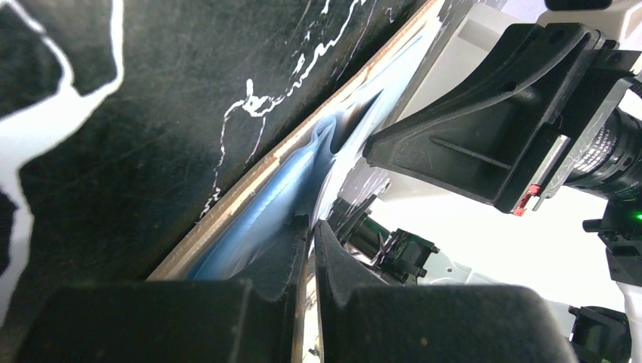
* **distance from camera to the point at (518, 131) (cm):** 17.6
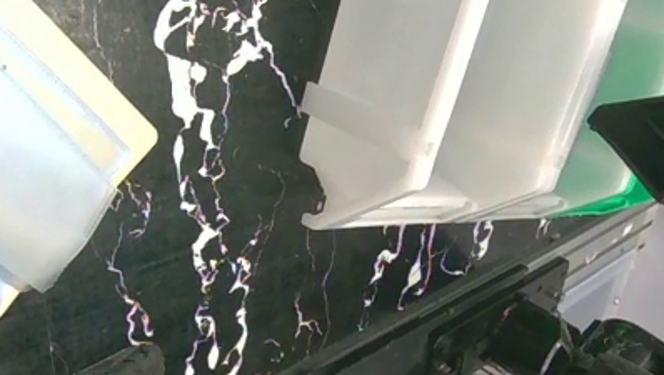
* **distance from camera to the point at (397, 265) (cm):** 46.6
